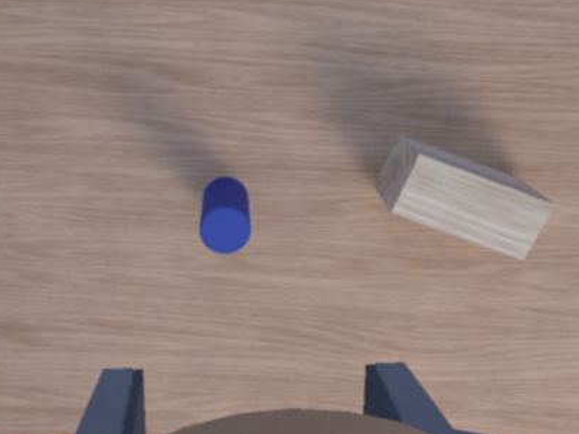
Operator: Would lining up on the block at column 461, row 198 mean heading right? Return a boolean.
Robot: True
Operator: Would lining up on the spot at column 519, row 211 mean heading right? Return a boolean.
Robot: True
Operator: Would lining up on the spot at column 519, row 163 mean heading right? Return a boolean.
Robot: True
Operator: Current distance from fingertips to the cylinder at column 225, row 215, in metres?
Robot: 0.278m.
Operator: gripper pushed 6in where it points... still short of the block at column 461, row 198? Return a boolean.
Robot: True
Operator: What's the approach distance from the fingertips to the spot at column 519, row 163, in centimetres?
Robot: 32.7cm.
